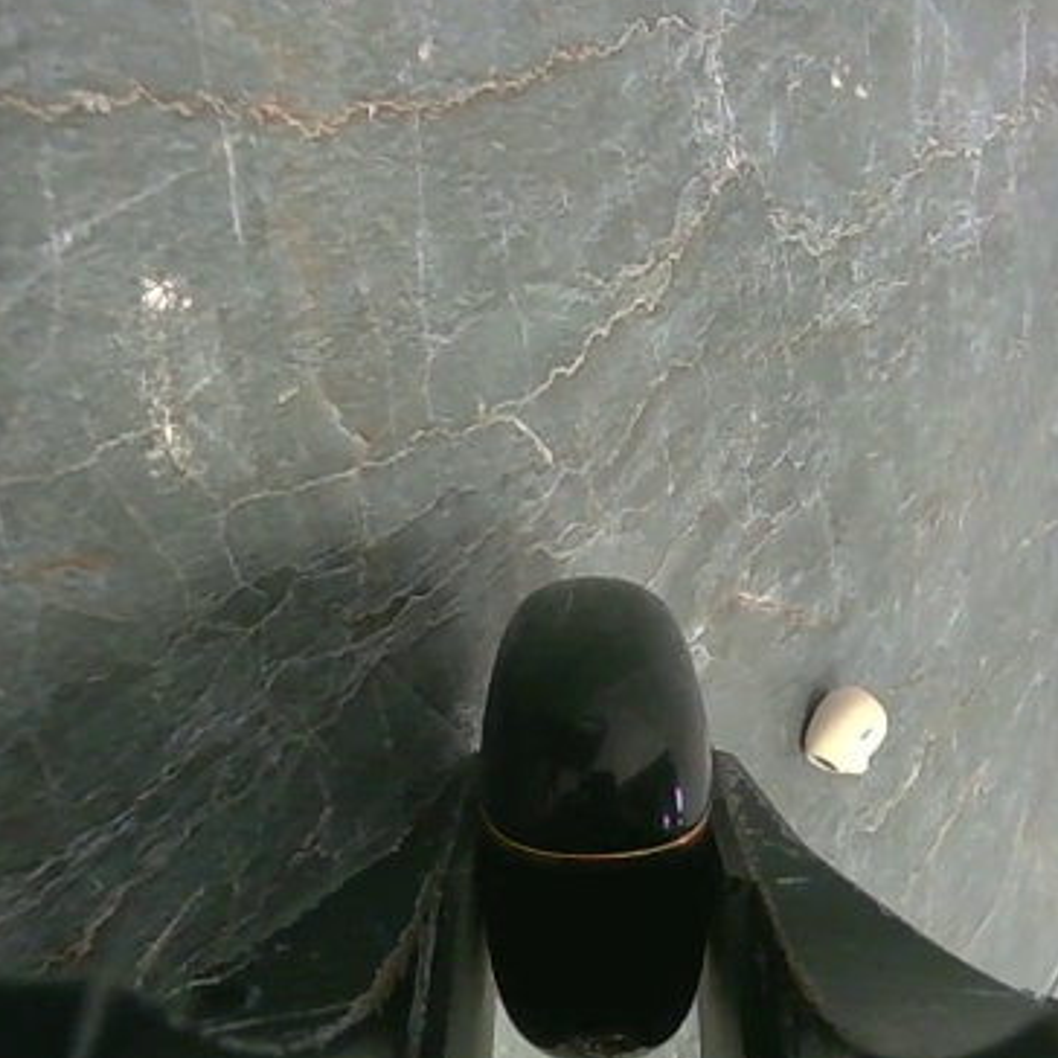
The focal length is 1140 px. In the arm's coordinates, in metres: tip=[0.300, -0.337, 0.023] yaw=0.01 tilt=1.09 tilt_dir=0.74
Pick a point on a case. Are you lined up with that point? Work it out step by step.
Case: pixel (594, 701)
Going straight down, the gripper lands at: (509, 759)
Gap right in the picture: about -0.028 m, after correcting for the viewing angle (in raw pixels, the point is right of the landing spot)
Gap up in the picture: about 0.021 m
Picture right, in the arm's axes = (cos(yaw), sin(yaw)) = (cos(0.01), sin(0.01)) = (1.000, 0.010)
Picture up, in the arm's axes = (-sin(yaw), cos(yaw)) = (-0.010, 1.000)
Move = gap right * picture right + gap up * picture up = -0.028 * (1.000, 0.010) + 0.021 * (-0.010, 1.000) = (-0.028, 0.021) m
Target = tip + move = (0.300, -0.337) + (-0.028, 0.021) = (0.272, -0.316) m
Length of the move = sqrt((-0.028)^2 + 0.021^2) = 0.035 m
Lined up (within 0.02 m)? 0.035 >= 0.02, so no
